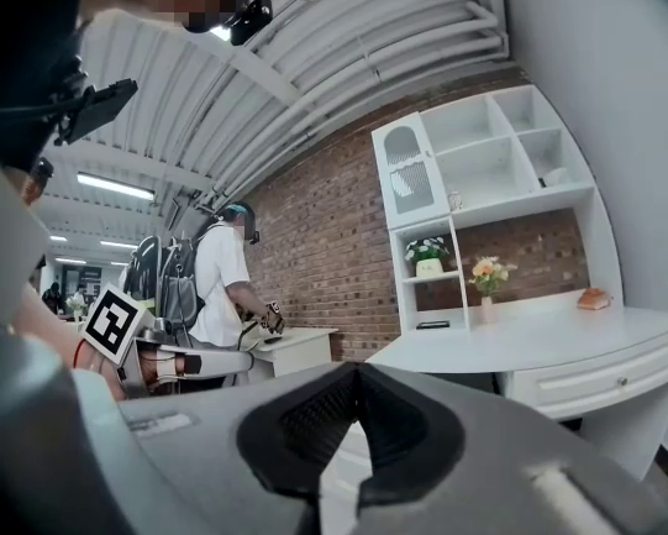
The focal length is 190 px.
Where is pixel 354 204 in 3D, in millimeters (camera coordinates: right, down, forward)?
(155, -486, 1385)

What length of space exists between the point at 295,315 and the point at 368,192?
1.217 metres

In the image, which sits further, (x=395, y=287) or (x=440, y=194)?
(x=395, y=287)

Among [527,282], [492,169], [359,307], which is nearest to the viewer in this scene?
[527,282]

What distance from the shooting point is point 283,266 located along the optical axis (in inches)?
71.79

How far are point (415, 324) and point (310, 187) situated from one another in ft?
4.911

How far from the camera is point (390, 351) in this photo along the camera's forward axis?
0.587 metres

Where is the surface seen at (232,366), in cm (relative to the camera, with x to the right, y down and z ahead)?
(-12.1, 11.4, 19.4)

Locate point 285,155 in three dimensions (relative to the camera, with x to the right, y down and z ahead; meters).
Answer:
(-0.571, -1.270, 1.932)

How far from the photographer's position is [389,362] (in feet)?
1.609

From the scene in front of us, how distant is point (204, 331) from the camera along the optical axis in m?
0.720

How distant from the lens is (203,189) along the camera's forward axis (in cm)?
254.3

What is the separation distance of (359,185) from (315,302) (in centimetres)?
100.0

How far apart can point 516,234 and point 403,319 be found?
2.598 ft

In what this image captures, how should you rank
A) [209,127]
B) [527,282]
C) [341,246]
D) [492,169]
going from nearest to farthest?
[527,282], [492,169], [341,246], [209,127]

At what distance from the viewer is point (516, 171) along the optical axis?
0.588 m

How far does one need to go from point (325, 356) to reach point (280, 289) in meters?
0.860

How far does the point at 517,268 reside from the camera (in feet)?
2.324

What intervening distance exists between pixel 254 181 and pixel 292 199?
0.931 m

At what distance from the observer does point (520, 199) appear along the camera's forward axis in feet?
1.700

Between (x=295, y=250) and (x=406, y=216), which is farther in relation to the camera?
(x=295, y=250)

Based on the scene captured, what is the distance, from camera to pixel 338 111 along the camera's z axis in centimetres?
143.8

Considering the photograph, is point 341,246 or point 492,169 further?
point 341,246
